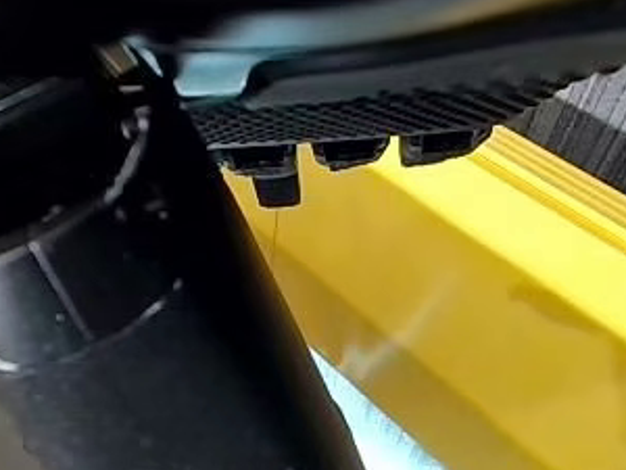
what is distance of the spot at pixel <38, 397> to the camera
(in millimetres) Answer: Approx. 57 mm.
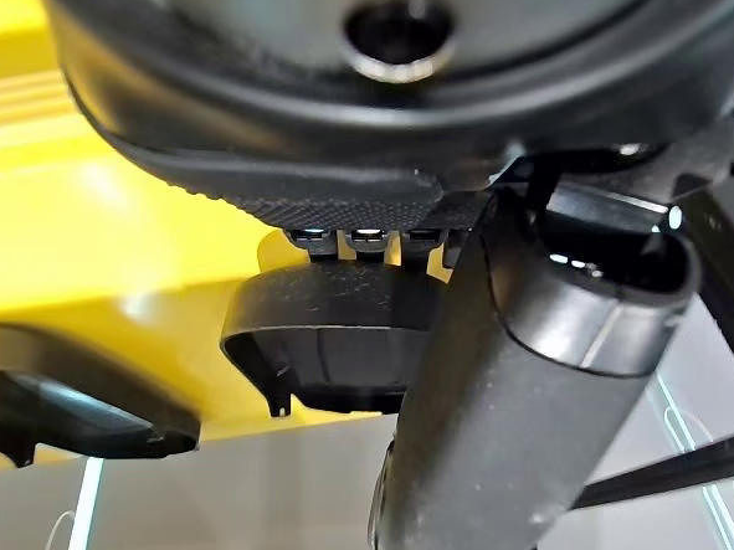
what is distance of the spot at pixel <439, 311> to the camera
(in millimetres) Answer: Approx. 75 mm.
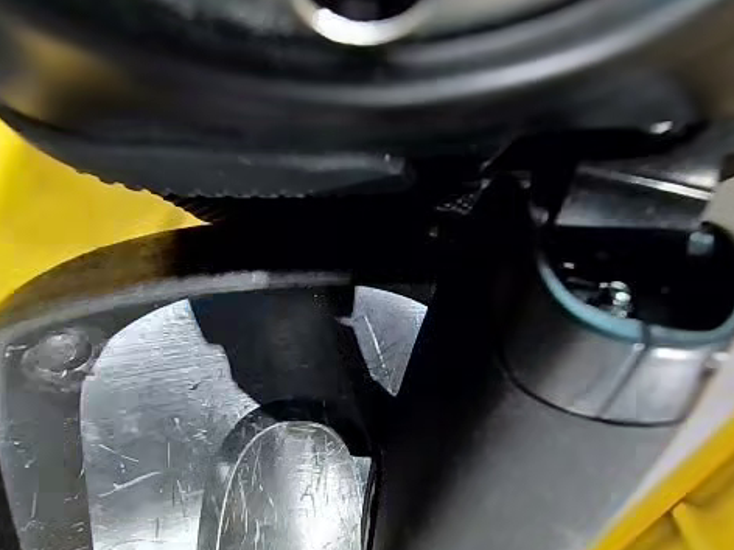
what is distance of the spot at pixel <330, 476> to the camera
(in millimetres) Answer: Approx. 121 mm.
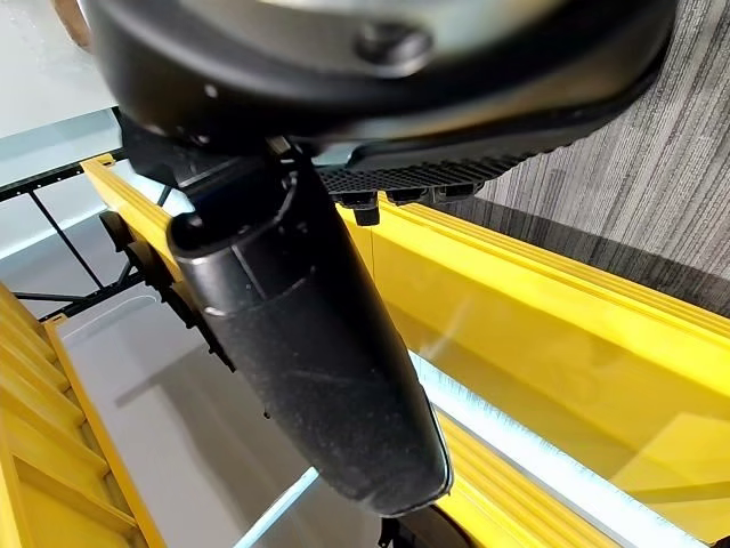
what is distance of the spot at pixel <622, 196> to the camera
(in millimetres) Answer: Approx. 622 mm.
